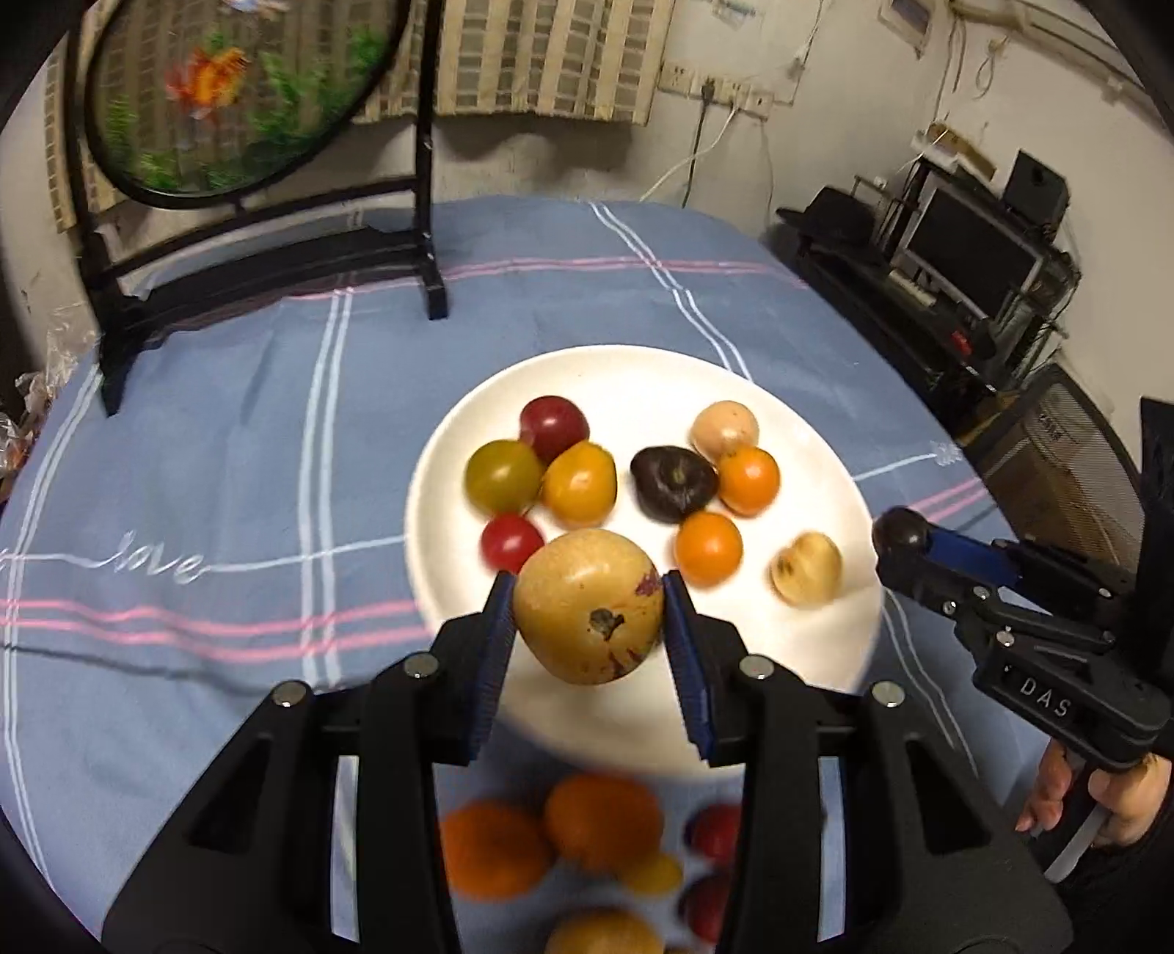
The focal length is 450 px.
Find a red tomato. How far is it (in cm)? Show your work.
Location: (511, 538)
Endpoints: (488, 564), (528, 520)
Size in the image = sqrt((528 - 488)^2 + (564 - 520)^2) = 59 px
Physical size: about 2.7 cm
Depth = focal length * physical size / size in the image = 450 * 2.7 / 59 = 20.6 cm
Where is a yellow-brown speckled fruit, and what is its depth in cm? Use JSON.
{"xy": [588, 597], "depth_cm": 10.8}
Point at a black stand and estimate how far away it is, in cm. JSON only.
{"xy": [226, 289], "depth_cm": 28.8}
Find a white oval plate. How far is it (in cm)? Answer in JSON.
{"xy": [637, 398], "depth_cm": 29.3}
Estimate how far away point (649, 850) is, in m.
0.12
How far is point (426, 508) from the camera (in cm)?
20.0
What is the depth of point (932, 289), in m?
1.06
